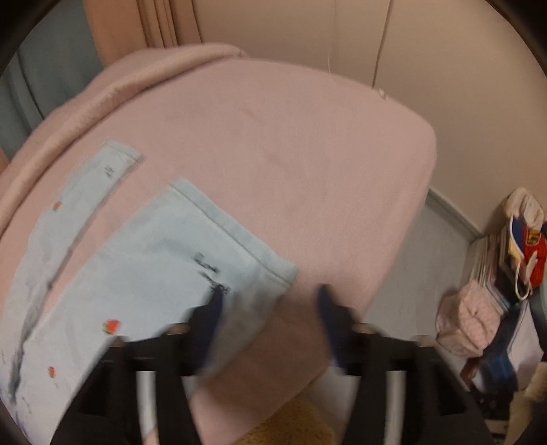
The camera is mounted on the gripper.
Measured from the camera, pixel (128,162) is 23.7 centimetres away.
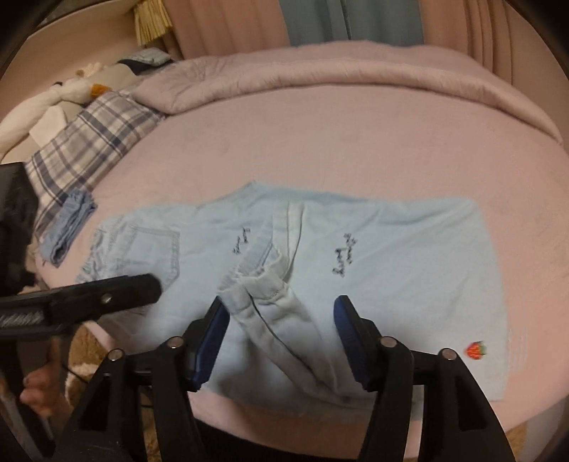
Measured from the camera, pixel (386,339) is 7.3 centimetres away.
